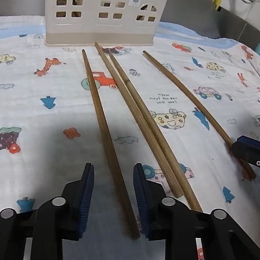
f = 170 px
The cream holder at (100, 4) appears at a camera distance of 19.8 cm.
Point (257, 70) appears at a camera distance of 40.1 cm.
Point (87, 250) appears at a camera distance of 9.9 cm.
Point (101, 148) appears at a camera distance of 14.9 cm.
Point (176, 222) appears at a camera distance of 6.6 cm.
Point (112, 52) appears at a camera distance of 24.4 cm.
